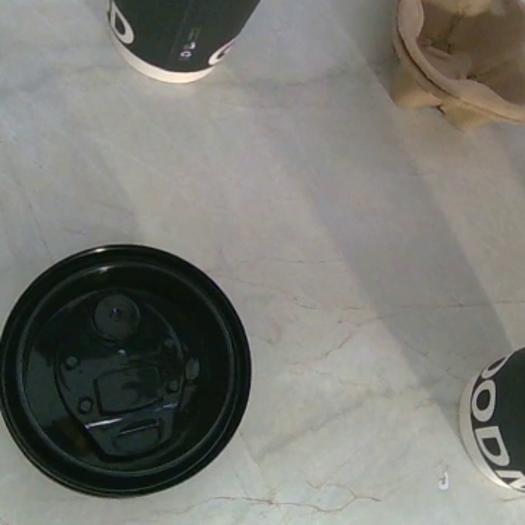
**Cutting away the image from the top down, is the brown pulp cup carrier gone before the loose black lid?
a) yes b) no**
a

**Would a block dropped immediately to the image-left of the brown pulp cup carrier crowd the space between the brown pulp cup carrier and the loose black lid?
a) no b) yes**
b

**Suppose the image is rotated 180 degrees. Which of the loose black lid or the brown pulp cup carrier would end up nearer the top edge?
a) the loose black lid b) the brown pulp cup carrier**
a

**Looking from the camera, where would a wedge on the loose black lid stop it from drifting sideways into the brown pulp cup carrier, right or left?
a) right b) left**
a

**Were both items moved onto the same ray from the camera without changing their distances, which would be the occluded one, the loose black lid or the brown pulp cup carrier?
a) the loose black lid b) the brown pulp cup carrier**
b

